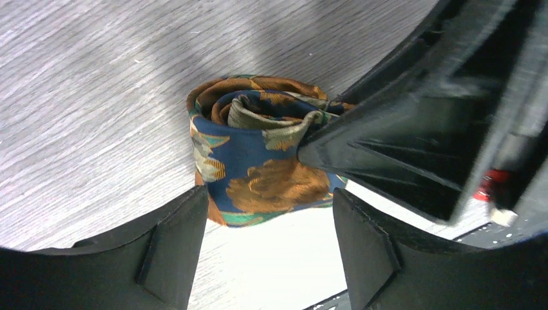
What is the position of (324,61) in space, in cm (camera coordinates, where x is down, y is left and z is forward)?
(-5.8, -3.0, 16.8)

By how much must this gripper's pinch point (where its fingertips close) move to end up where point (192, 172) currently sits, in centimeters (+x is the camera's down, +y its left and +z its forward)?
(-0.7, 5.3, 4.2)

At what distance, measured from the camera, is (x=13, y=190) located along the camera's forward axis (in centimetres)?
17.2

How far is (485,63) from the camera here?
80 mm

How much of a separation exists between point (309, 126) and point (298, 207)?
5.4cm

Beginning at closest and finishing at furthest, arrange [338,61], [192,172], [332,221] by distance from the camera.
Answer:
[338,61]
[192,172]
[332,221]

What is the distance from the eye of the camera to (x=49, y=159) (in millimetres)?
166

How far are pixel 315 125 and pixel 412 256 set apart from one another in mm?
87

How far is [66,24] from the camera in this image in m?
0.134

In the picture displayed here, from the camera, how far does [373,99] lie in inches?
4.48

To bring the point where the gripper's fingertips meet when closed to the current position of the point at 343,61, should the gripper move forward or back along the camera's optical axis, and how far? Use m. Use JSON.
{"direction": "forward", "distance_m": 0.021}

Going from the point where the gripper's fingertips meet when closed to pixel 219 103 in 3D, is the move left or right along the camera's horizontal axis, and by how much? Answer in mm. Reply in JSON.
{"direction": "left", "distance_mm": 25}

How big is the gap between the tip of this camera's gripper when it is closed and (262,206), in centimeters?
1.0

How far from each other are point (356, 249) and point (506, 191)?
6.1 cm

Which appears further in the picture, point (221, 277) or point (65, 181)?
point (221, 277)

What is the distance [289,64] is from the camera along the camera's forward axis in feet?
0.543

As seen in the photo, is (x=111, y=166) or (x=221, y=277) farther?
(x=221, y=277)

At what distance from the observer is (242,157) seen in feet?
0.425

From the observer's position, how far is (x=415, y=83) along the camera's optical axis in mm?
91

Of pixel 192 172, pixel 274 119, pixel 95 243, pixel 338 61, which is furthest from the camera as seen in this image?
pixel 192 172

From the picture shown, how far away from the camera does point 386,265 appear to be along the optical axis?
7.7cm

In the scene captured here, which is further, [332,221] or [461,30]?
[332,221]

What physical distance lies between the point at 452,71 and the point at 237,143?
84 millimetres

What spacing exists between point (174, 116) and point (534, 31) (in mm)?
159

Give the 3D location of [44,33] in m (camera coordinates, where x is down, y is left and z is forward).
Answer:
(-0.060, 0.111, 0.134)

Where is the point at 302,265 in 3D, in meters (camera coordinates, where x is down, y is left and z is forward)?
(0.105, -0.028, 0.269)

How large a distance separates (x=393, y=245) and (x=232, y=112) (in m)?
0.090
